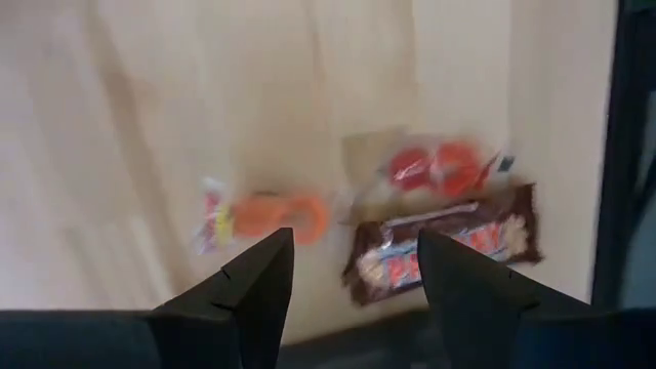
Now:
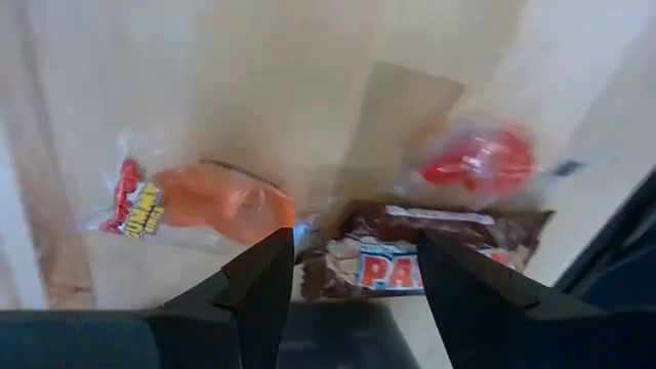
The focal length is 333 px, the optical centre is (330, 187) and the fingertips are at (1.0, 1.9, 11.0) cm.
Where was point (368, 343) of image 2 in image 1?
[431, 340]
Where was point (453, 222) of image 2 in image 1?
[443, 217]
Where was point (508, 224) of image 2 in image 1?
[496, 203]
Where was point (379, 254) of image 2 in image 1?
[395, 256]
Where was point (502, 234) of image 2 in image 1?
[492, 212]
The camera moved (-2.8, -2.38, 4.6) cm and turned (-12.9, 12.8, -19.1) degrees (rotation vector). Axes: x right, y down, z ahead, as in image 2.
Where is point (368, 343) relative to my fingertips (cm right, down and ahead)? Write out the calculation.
In image 1: (431, 340)
Lens distortion: small
Corrected for the turn = (431, 340) rotated by (12.9, -12.8, 19.1) degrees = (312, 265)
Shift in y = 265 - 343 = -78 px
Pixels from centre = 265 - 187 = 78 px
Depth = (focal length * move down - pixels from centre * move ahead) / shift = (333 * (-2.38) - 78 * 4.6) / (-78) = (-792.54 - 358.8) / (-78) = -1151.34 / (-78) = 14.8 cm
Right of the camera = (x - centre x) * depth / focal length = (368 - 330) * 14.8 / 333 = 1.7 cm
Down from the camera = (y - centre y) * depth / focal length = (343 - 187) * 14.8 / 333 = 6.9 cm
Offset = (right, down, depth) - fingertips = (1.7, 6.9, 14.8) - (1.0, 1.9, 11.0) = (0.7, 5.0, 3.8) cm
Between the fingers? no
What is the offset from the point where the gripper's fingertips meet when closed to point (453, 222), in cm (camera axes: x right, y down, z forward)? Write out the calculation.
In image 1: (443, 217)
Lens distortion: small
Corrected for the turn = (443, 217) rotated by (12.9, -12.8, 19.1) degrees = (362, 165)
Shift in x = 362 - 453 = -91 px
Pixels from centre = 362 - 330 = 32 px
Depth = (focal length * move right - pixels from centre * move ahead) / shift = (333 * (-2.8) - 32 * 4.6) / (-91) = (-932.4 - 147.2) / (-91) = -1079.6 / (-91) = 11.9 cm
Right of the camera = (x - centre x) * depth / focal length = (453 - 330) * 11.9 / 333 = 4.4 cm
Down from the camera = (y - centre y) * depth / focal length = (222 - 187) * 11.9 / 333 = 1.3 cm
Offset = (right, down, depth) - fingertips = (4.4, 1.3, 11.9) - (1.0, 1.9, 11.0) = (3.4, -0.6, 0.9) cm
Between the fingers? maybe
